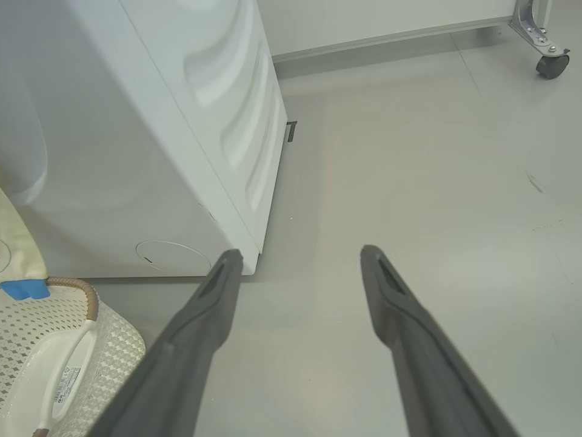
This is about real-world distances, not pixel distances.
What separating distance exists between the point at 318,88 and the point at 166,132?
24.99 inches

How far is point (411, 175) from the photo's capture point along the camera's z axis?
0.558 m

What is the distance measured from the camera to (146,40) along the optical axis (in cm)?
25.5

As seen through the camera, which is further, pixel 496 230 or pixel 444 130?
pixel 444 130

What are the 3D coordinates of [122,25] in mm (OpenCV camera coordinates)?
(-132, -151, 229)

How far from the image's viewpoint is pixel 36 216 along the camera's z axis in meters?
0.392

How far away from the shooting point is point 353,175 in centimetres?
59.1

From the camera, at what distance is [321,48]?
30.88 inches

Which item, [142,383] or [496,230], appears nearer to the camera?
[142,383]

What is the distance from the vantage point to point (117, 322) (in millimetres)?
408

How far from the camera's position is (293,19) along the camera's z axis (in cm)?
73.1

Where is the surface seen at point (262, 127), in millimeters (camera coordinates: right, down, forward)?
(-51, -165, 541)

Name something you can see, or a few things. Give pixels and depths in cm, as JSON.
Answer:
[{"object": "washing machine", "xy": [157, 157], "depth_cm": 28.5}]

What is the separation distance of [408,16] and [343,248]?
634mm

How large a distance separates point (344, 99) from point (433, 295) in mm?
542

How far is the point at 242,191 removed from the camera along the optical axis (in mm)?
441

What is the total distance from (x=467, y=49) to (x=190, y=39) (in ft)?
2.590
